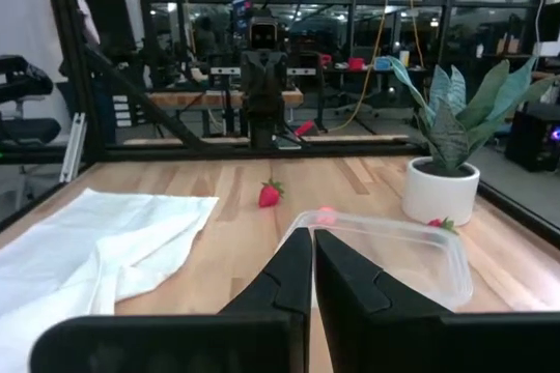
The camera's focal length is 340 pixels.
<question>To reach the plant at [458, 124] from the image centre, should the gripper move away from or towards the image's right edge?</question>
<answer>towards</answer>
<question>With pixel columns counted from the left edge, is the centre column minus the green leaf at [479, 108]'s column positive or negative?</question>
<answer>negative</answer>
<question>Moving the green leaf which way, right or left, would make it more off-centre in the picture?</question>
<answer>right</answer>
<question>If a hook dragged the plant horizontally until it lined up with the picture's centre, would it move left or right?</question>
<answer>left</answer>
